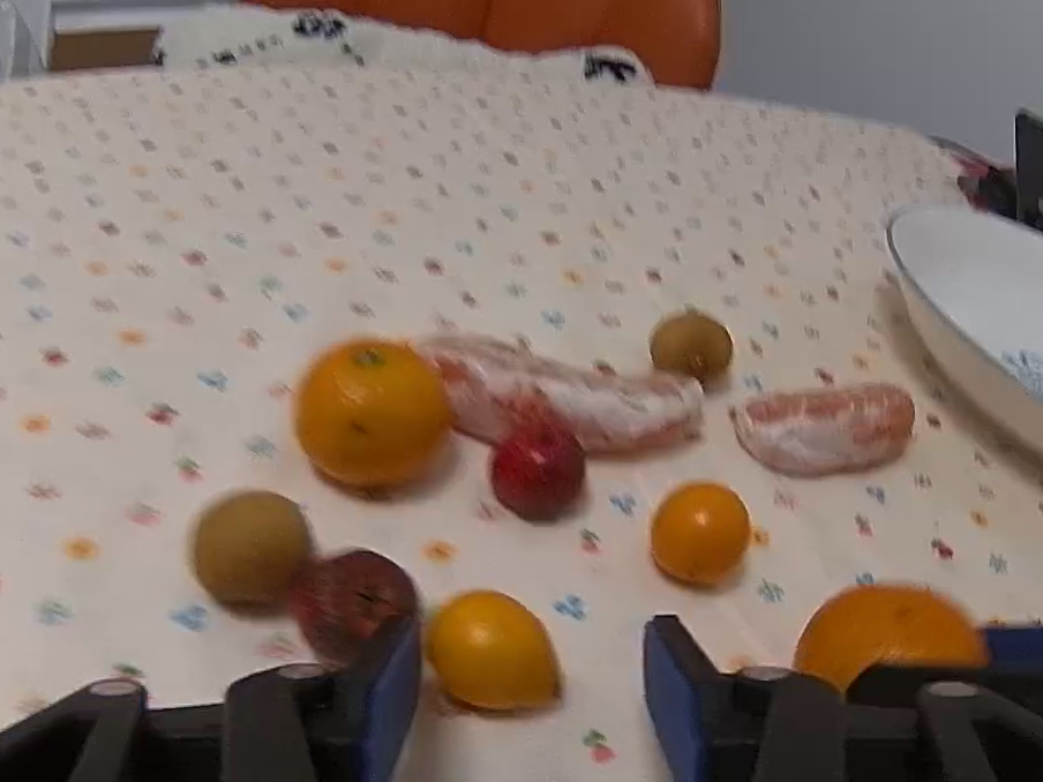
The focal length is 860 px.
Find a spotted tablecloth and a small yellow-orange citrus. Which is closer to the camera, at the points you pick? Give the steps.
Spotted tablecloth: pixel (105, 261), depth ~ 27.8 cm
Small yellow-orange citrus: pixel (490, 652), depth ~ 16.7 cm
Compare the depths: 16.7 < 27.8
Closer: small yellow-orange citrus
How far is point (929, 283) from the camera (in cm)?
35.8
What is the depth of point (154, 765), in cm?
9.1
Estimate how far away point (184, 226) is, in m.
0.31
